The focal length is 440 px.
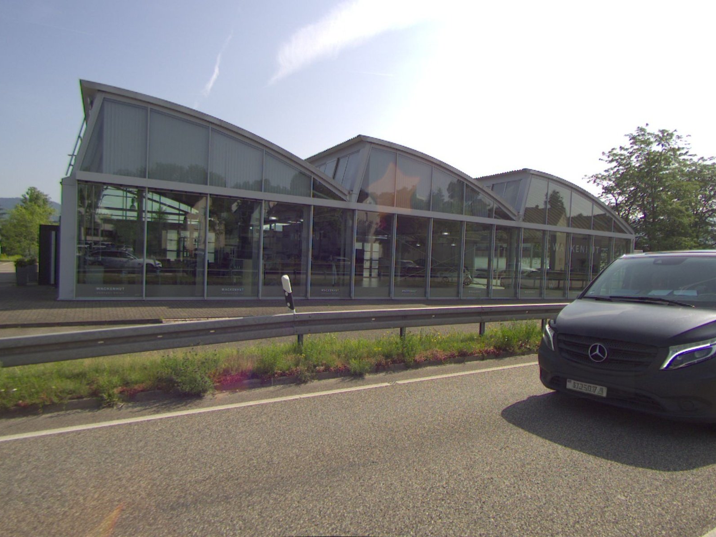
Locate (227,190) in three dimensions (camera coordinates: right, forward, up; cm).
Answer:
(-466, 1543, 265)

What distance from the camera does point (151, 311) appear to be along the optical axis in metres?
11.8

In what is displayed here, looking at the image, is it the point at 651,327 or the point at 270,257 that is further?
the point at 270,257

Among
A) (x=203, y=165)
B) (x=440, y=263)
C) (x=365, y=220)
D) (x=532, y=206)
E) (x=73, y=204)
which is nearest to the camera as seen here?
(x=73, y=204)

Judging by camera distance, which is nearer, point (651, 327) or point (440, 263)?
point (651, 327)

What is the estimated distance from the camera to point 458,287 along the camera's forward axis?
2136 centimetres

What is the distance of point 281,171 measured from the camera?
16793 millimetres

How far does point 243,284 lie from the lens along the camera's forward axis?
16.4 m

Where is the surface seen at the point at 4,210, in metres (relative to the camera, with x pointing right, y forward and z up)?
(-56.55, 67.55, 8.97)

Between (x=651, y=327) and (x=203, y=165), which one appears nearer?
(x=651, y=327)

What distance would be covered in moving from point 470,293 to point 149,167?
50.1 ft

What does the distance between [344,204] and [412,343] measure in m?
11.3

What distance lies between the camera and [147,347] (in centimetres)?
530

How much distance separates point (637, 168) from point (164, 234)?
47397mm

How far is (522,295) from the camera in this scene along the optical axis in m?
23.9

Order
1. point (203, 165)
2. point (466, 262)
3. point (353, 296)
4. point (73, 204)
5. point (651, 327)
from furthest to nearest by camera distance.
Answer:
point (466, 262) > point (353, 296) > point (203, 165) > point (73, 204) > point (651, 327)

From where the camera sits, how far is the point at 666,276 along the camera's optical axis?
6.46m

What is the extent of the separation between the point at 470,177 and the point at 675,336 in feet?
56.5

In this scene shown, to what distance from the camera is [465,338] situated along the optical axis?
8.27 meters

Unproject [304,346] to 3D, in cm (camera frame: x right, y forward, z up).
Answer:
(-77, 634, -109)

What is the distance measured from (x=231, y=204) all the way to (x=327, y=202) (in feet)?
34.8

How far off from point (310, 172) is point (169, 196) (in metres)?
15.7

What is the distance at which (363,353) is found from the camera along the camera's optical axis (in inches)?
265
